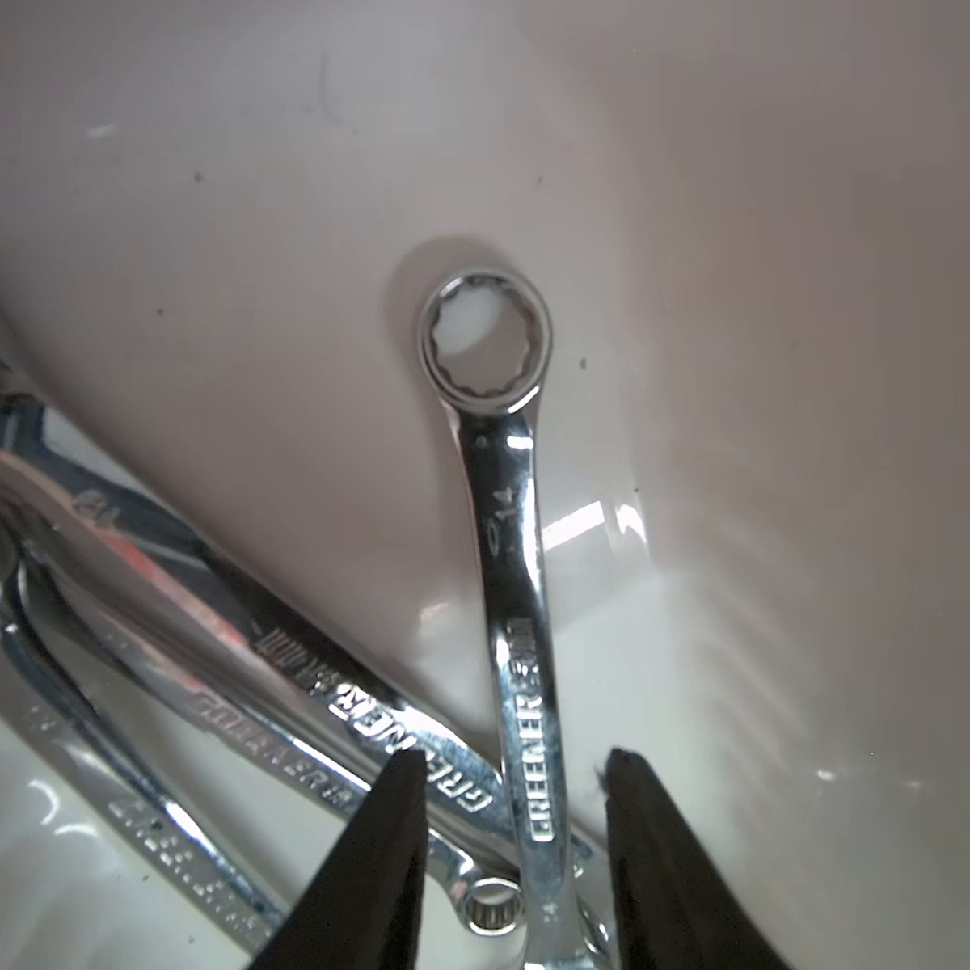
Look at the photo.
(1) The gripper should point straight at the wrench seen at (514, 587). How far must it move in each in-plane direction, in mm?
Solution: 0 millimeters right and 23 millimeters up
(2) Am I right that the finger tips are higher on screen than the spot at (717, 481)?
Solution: no
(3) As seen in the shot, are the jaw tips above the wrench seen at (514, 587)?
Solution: no
